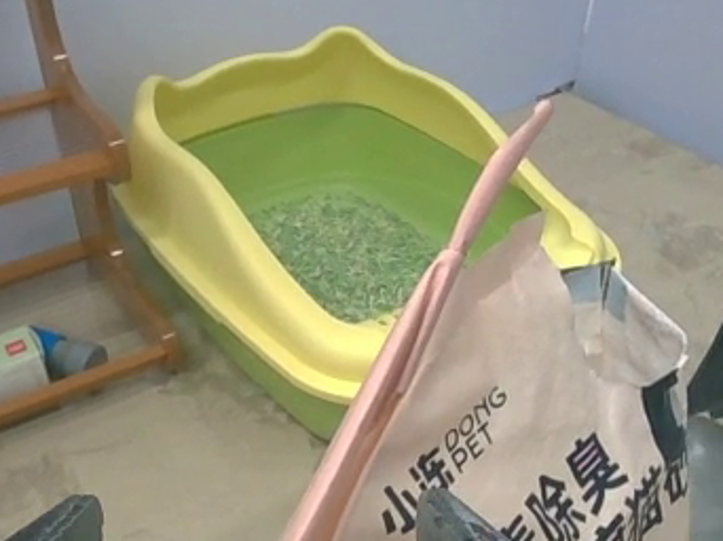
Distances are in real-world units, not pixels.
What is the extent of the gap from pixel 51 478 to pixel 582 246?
1.284 ft

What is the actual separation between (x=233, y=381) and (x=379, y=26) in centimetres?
42.8

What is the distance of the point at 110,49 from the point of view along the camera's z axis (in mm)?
703

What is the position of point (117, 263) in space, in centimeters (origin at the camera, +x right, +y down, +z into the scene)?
(-19.1, -0.6, 63.5)

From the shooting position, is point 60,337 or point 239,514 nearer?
point 239,514

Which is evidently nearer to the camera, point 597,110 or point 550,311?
point 550,311

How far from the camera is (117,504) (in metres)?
0.506

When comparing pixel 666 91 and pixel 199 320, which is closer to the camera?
pixel 199 320

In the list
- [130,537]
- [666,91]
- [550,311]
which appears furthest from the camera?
[666,91]

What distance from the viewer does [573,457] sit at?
0.274 meters

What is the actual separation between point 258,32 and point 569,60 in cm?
43.9

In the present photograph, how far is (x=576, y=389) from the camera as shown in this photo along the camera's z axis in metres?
0.281

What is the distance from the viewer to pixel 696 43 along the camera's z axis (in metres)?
0.911

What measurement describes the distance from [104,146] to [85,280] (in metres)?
0.190

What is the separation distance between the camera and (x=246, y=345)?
51.7 centimetres

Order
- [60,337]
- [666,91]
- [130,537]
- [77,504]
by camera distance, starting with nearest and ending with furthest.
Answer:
[77,504] < [130,537] < [60,337] < [666,91]

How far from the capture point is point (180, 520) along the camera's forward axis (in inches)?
19.57

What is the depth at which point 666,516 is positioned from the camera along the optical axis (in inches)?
12.06

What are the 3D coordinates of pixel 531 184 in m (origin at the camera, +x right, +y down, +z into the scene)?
(0.124, -0.061, 0.628)

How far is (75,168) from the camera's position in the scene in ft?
1.717

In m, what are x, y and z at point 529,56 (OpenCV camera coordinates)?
(0.193, -0.245, 1.003)

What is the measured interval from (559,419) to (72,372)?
1.308 ft

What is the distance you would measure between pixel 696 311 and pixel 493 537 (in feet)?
2.057
